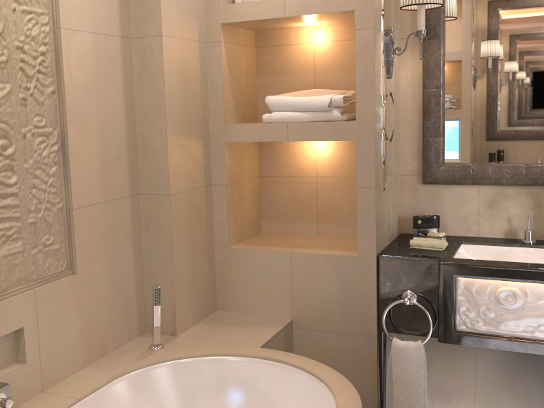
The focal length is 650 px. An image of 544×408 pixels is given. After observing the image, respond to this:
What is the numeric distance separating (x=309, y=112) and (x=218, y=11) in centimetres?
60

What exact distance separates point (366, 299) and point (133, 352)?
99 cm

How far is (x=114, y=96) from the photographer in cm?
251

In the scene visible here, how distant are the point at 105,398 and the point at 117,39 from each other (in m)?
1.35

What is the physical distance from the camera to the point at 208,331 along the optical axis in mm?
2768

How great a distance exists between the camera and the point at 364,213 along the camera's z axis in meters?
2.71

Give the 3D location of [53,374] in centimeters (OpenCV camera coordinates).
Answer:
(-76, 60, 224)

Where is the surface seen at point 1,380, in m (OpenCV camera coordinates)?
(-0.86, 0.56, 2.01)

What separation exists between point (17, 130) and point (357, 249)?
4.72ft

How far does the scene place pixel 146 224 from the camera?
106 inches

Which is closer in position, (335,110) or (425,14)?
(335,110)

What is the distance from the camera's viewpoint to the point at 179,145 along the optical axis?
2688 millimetres

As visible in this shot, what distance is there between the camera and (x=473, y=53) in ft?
9.55

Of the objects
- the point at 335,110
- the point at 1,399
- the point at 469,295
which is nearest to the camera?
the point at 1,399

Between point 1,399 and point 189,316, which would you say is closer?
point 1,399

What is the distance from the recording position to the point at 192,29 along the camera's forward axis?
276 cm

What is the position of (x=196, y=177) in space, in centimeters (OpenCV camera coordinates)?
(-33, -12, 283)

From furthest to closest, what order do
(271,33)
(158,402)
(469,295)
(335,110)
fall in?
(271,33) → (335,110) → (469,295) → (158,402)

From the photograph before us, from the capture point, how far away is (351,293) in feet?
9.15

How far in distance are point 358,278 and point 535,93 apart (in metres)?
1.11

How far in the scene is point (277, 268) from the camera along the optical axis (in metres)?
2.91

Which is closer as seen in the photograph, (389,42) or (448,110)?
(389,42)

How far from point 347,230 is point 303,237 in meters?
0.21
